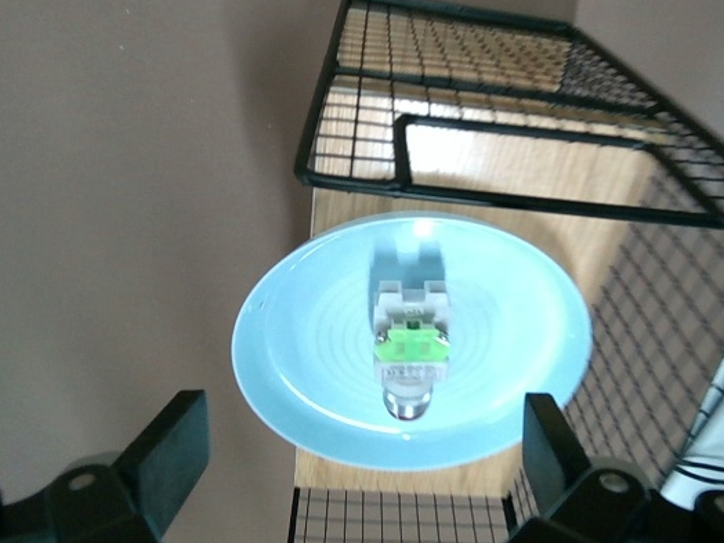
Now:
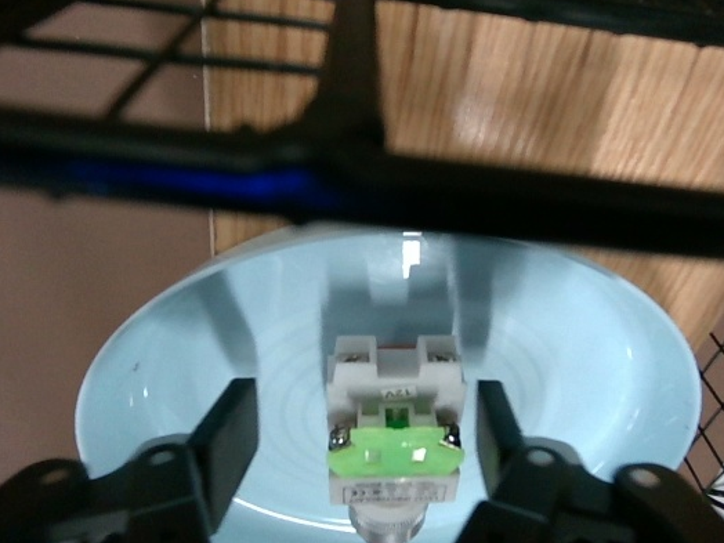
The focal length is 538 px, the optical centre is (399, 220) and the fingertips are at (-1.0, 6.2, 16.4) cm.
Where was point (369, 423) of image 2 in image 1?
[397, 327]
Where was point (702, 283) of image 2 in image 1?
[590, 254]
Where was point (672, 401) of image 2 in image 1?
[572, 322]
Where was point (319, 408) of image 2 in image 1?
[366, 330]
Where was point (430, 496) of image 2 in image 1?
[432, 376]
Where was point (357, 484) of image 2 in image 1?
[390, 366]
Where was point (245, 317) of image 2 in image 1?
[326, 273]
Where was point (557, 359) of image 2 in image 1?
[507, 300]
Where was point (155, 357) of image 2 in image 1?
[274, 298]
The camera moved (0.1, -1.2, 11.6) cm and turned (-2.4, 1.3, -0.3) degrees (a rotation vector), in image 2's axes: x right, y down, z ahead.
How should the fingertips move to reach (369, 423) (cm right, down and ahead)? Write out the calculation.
In image 1: (397, 327)
Lens distortion: small
Without the rotation = (397, 327) rotated by (2.4, -1.3, 0.3) degrees = (384, 304)
Parallax in y = 304 − 423 = -119 px
Pixels from centre = 304 − 220 = 84 px
Depth = (focal length × move down − pixels from centre × move ahead) ÷ parallax = (538 × (-1.2) − 84 × 11.6) ÷ (-119) = (-645.6 − 974.4) ÷ (-119) = -1620 ÷ (-119) = 13.6 cm
Right of the camera = (x − centre x) × depth ÷ focal length = (369 − 399) × 13.6 ÷ 538 = -0.8 cm
Down from the camera = (y − centre y) × depth ÷ focal length = (423 − 220) × 13.6 ÷ 538 = 5.1 cm
Offset = (right, down, depth) − fingertips = (-0.8, 5.1, 13.6) − (-1.0, 6.2, 16.4) = (0.2, -1.1, -2.8) cm
Would closing now pinch that exact spot? maybe
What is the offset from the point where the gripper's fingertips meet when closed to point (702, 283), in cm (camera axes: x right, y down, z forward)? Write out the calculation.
In image 1: (590, 254)
Lens distortion: small
Without the rotation = (590, 254) rotated by (2.4, -1.3, 0.3) degrees = (576, 232)
Parallax in x = 576 − 702 = -126 px
Pixels from centre = 576 − 399 = 177 px
Depth = (focal length × move right − pixels from centre × move ahead) ÷ parallax = (538 × 0.1 − 177 × 11.6) ÷ (-126) = (53.8 − 2053.2) ÷ (-126) = -1999.4 ÷ (-126) = 15.9 cm
Right of the camera ≈ 9.1 cm
Down from the camera ≈ 1.9 cm
Offset = (right, down, depth) − fingertips = (9.1, 1.9, 15.9) − (-1.0, 6.2, 16.4) = (10.1, -4.3, -0.5) cm
Would closing now pinch that exact spot? no
